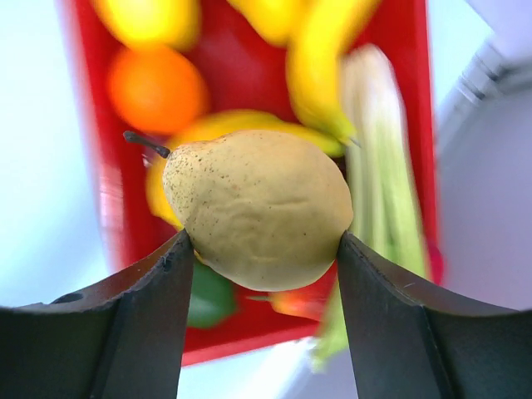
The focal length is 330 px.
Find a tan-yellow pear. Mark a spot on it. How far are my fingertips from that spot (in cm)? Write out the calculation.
Where the fingertips would meet: at (267, 238), depth ~ 14.9 cm
Tan-yellow pear: at (262, 208), depth ~ 12.1 cm
Ahead = object depth - fingertip depth = 12.1 - 14.9 = -2.8 cm
Right of the fingertips ~ -0.2 cm
Down from the fingertips ~ -1.4 cm
Distance = sqrt(ahead**2 + right**2 + down**2) = sqrt((-2.8)**2 + (-0.2)**2 + (-1.4)**2) = 3.1 cm
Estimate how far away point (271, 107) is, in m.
0.335
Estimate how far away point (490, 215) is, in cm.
31.7
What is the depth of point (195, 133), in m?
0.272
